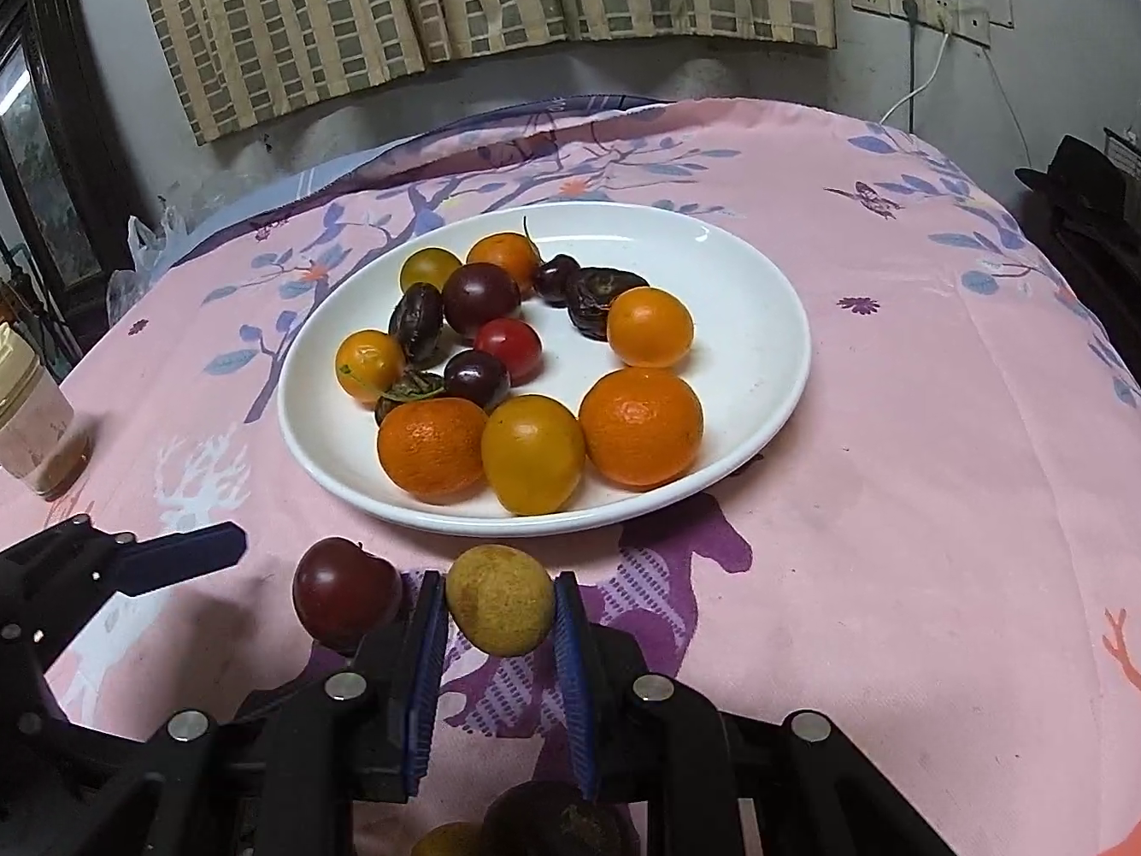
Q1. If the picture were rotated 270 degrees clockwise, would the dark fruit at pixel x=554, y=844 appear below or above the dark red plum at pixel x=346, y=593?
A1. above

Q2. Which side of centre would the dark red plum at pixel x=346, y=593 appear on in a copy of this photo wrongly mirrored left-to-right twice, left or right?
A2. left

